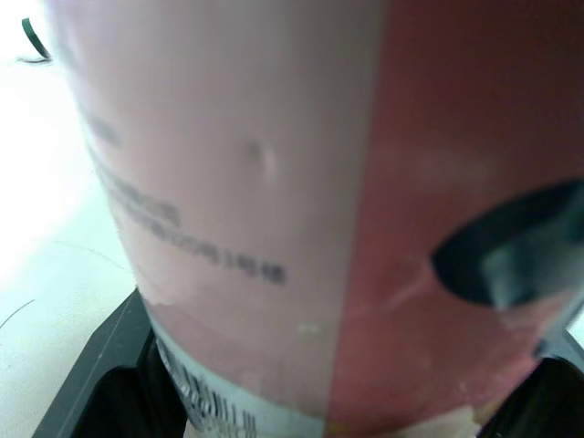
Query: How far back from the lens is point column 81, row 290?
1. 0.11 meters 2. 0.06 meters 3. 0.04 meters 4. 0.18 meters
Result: 1
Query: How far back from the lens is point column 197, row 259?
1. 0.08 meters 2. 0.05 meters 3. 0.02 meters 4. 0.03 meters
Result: 2
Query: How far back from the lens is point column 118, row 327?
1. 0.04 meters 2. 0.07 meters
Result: 2
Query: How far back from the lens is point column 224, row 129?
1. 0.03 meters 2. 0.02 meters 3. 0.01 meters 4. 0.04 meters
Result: 4
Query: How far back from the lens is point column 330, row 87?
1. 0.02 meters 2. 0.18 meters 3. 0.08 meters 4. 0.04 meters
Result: 4
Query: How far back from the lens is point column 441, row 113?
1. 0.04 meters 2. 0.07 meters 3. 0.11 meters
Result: 1
